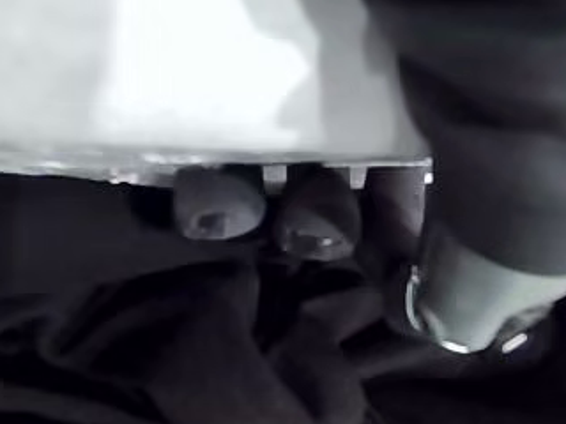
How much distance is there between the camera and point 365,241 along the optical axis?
110mm

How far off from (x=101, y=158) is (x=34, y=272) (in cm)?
4.0

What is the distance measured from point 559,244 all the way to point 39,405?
0.305ft

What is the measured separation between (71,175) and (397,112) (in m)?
0.055

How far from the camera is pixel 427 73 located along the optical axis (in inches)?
2.39

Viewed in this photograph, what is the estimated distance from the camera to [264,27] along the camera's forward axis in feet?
0.200

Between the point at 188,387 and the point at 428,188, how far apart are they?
0.059m

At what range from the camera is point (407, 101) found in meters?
0.068

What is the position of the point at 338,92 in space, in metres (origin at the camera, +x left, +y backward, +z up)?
(-0.007, -0.068, 0.015)

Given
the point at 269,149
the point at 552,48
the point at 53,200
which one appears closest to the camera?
the point at 552,48

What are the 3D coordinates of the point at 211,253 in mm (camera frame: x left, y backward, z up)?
(14, -102, -8)

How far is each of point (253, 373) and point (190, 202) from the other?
1.61 inches

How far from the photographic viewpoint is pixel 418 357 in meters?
0.134

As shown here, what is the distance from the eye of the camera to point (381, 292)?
0.111 meters

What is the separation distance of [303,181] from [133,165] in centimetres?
2.8

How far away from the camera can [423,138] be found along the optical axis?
70 millimetres

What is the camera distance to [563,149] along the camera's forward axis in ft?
0.183

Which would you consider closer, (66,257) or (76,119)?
(76,119)

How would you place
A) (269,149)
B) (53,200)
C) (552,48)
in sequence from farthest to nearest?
(53,200) > (269,149) > (552,48)

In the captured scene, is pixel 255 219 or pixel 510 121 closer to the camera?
pixel 510 121

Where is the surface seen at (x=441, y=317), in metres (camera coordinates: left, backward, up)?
(-0.027, -0.091, -0.018)

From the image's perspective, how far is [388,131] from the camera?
74 mm
